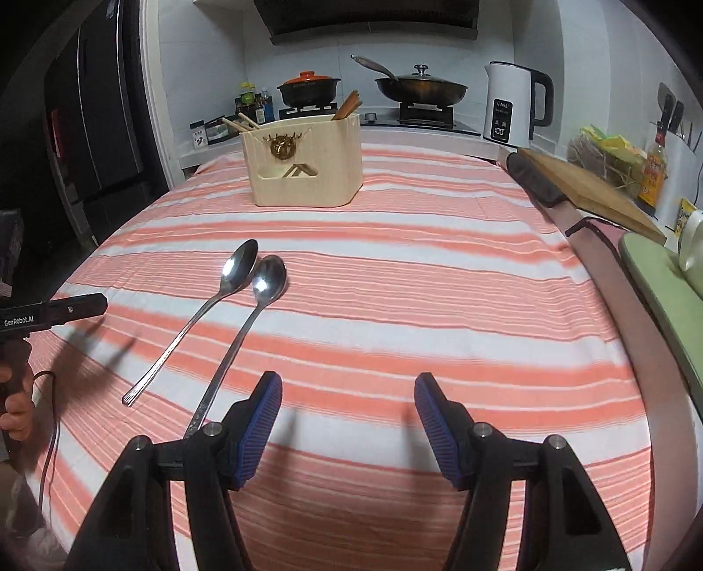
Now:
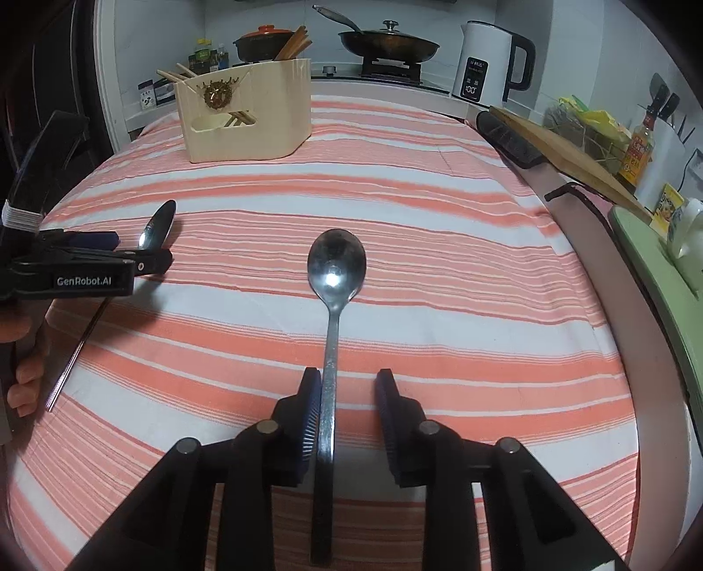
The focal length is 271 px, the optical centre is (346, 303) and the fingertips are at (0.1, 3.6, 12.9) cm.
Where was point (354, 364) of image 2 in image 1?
[411, 371]
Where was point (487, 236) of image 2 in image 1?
[516, 272]
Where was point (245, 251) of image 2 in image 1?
[321, 286]
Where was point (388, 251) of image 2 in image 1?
[436, 288]
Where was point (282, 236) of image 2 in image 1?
[350, 274]
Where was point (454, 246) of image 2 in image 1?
[489, 282]
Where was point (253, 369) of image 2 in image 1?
[333, 373]
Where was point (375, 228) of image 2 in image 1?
[425, 269]
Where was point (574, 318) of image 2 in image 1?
[588, 334]
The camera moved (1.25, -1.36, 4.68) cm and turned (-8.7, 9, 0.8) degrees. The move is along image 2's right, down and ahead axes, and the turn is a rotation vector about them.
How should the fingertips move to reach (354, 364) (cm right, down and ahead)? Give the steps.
In image 1: (411, 371)
Lens distortion: small
With the camera's turn undone = (411, 371) rotated by (8.7, -9, -0.8) degrees = (367, 327)
Disparity in y = 327 − 364 = -37 px
Pixels from centre = 327 − 303 = 24 px
Depth = (focal length × move down − pixels from centre × move ahead) / disparity = (271 × (-1.36) − 24 × 4.68) / (-37) = (-368.56 − 112.32) / (-37) = -480.88 / (-37) = 13.0 cm
Right of the camera = (x − centre x) × depth / focal length = (354 − 346) × 13.0 / 271 = 0.4 cm
Down from the camera = (y − centre y) × depth / focal length = (364 − 303) × 13.0 / 271 = 2.9 cm
Offset = (right, down, depth) − fingertips = (0.4, 2.9, 13.0) − (0.1, 3.6, 12.9) = (0.3, -0.7, 0.1) cm
Would closing now pinch that exact spot? yes
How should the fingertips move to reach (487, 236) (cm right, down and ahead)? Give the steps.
In image 1: (516, 272)
Lens distortion: too large to triangulate
Depth by eye ≈ 20.4 cm
Right of the camera ≈ 12.0 cm
Down from the camera ≈ -5.8 cm
Offset = (right, down, depth) − fingertips = (12.0, -5.8, 20.4) − (0.1, 3.6, 12.9) = (11.9, -9.4, 7.5) cm
Would closing now pinch that exact spot? no
